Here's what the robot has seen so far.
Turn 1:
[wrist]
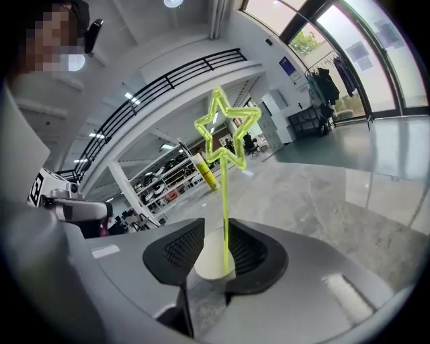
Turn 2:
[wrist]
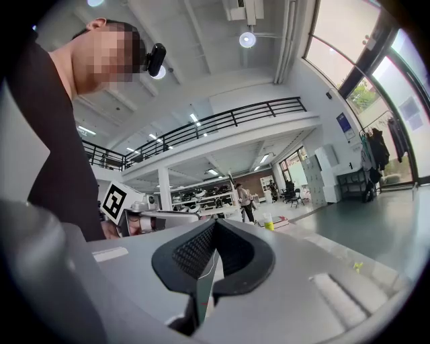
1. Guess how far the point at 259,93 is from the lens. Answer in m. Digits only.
3.16
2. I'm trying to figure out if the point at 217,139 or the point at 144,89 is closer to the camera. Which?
point at 217,139
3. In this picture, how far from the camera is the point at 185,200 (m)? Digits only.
2.88
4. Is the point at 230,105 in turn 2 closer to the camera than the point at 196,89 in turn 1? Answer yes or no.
no
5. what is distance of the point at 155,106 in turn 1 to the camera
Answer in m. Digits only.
2.02
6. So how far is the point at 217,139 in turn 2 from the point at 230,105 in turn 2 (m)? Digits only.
1.70
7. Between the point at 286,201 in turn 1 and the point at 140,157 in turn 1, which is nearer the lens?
point at 286,201 in turn 1
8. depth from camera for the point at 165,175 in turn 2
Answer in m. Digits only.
3.08
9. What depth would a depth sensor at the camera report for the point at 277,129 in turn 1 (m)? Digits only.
2.87
